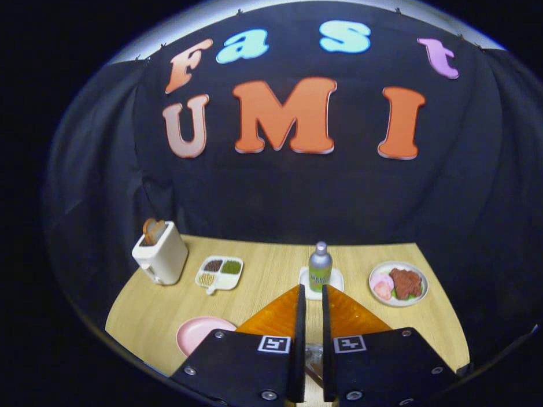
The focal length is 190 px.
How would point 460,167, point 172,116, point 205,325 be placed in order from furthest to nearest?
point 172,116, point 460,167, point 205,325

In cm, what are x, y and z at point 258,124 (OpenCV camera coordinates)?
(-6.0, -31.7, 61.4)

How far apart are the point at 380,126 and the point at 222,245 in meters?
0.782

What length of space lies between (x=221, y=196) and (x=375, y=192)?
0.642 meters

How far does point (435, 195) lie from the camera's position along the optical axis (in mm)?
535

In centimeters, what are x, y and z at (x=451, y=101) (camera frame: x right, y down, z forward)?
(59.5, -44.7, 33.5)

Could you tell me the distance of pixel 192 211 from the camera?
962 mm

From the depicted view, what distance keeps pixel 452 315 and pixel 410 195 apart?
1.746ft

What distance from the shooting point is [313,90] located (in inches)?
19.61

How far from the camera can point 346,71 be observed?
435mm

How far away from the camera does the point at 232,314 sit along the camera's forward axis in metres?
0.441

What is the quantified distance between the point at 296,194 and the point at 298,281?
363 millimetres

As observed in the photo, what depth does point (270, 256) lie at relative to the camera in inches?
26.43

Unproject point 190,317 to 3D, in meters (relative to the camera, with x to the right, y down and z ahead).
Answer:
(-0.267, 0.371, 0.424)

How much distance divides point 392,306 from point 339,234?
16.98 inches

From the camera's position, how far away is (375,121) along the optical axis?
490 mm

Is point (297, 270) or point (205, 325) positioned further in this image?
point (297, 270)

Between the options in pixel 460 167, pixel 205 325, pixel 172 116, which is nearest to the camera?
pixel 205 325

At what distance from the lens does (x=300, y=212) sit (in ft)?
2.478

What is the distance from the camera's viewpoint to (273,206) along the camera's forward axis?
777mm

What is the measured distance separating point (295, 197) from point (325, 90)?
462mm

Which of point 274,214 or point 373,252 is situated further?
point 274,214

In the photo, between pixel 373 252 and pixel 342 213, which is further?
pixel 342 213
